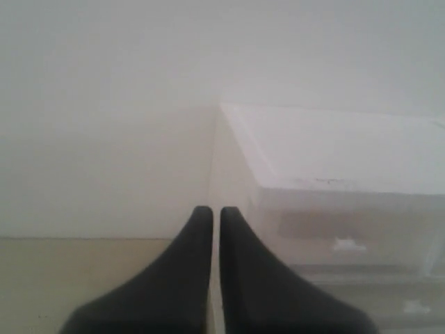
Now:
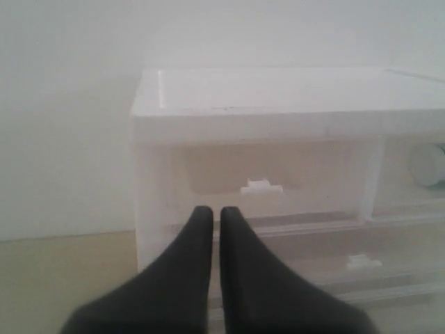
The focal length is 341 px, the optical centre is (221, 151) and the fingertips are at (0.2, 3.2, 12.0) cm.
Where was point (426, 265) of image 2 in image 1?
out of view
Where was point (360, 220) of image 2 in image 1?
[420, 275]
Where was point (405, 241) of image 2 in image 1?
out of view
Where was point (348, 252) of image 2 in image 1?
[406, 299]
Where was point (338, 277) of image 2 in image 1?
[395, 317]
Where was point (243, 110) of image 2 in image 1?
[343, 185]
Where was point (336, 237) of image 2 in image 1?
[399, 287]
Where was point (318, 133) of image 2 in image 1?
[403, 209]
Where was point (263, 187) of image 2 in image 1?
[351, 246]
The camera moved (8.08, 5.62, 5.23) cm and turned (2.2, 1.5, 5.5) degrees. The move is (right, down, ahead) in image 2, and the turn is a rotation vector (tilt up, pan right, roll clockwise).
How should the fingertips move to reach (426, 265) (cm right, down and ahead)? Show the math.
In image 1: out of view, so can't triangulate
Depth by eye ≈ 30.6 cm
Right of the camera ≈ 18.2 cm
Down from the camera ≈ 10.1 cm
From the fingertips = (right, down, depth) − fingertips = (18.2, 10.1, 30.6) − (0.2, 3.2, 12.0) = (18.0, 6.9, 18.6) cm
Between the fingers? no
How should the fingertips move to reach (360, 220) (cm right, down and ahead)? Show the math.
In image 1: (420, 275)
Lens distortion: small
Corrected for the turn = (420, 275) rotated by (-2.2, -1.5, -5.5) degrees = (422, 269)
Shift in x = 422 − 360 = 62 px
Pixels from centre = 422 − 221 = 201 px
Depth = (focal length × move right − pixels from centre × move ahead) / shift = (341 × 8.08 − 201 × 5.23) / 62 = (2755.28 − 1051.23) / 62 = 1704.05 / 62 = 27.5 cm
Right of the camera = (x − centre x) × depth / focal length = (360 − 221) × 27.5 / 341 = 11.2 cm
Down from the camera = (y − centre y) × depth / focal length = (220 − 151) × 27.5 / 341 = 5.6 cm
From the fingertips = (right, down, depth) − fingertips = (11.2, 5.6, 27.5) − (0.2, 3.2, 12.0) = (11.0, 2.4, 15.5) cm
Between the fingers? no
